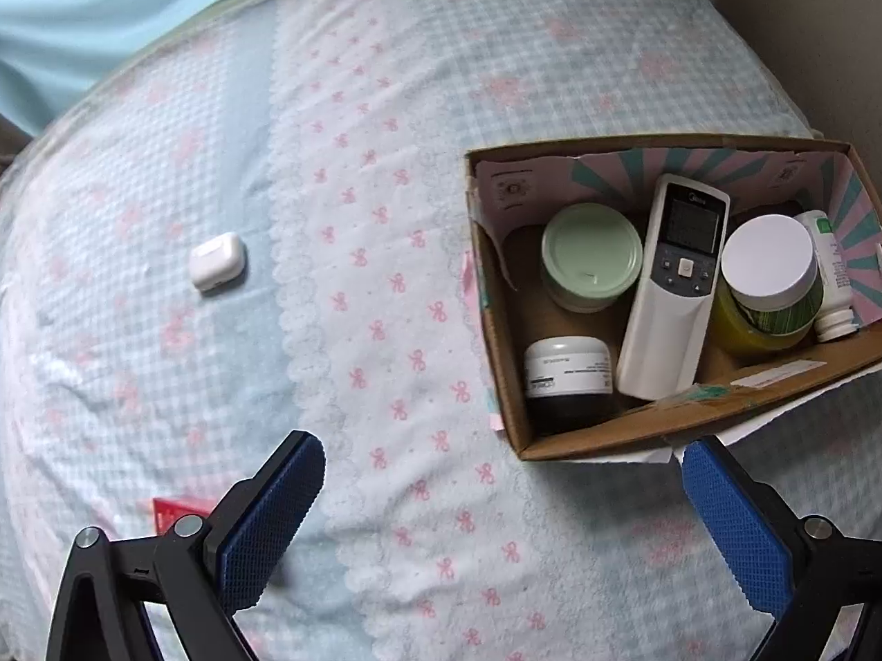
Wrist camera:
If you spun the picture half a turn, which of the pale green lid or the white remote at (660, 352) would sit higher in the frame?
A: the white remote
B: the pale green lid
A
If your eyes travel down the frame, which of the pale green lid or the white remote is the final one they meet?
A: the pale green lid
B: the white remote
B
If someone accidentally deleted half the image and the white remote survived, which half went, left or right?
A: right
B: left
B
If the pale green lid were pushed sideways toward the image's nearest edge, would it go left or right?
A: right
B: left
A
